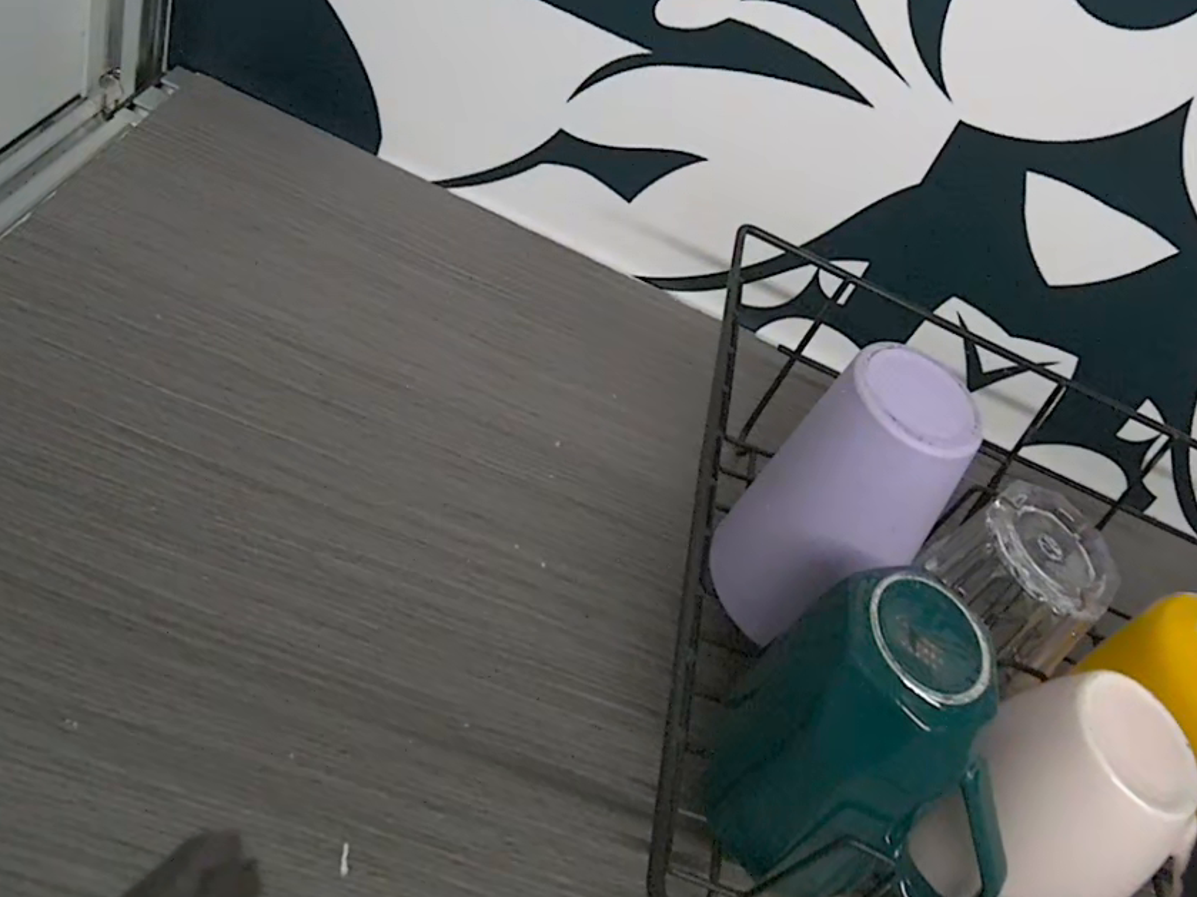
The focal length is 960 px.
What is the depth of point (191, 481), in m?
0.403
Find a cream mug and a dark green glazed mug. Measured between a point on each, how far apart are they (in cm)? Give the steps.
Cream mug: at (1086, 749), depth ≈ 33.9 cm
Dark green glazed mug: at (866, 700), depth ≈ 31.3 cm
Offset in the image plane ≈ 8.6 cm
Depth offset = 33.9 − 31.3 = 2.6 cm
Straight-line distance = √(offset in the image plane² + depth offset²) = √(8.6² + 2.6²) = 9.0 cm
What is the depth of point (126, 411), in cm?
41.2
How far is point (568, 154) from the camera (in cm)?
62.9
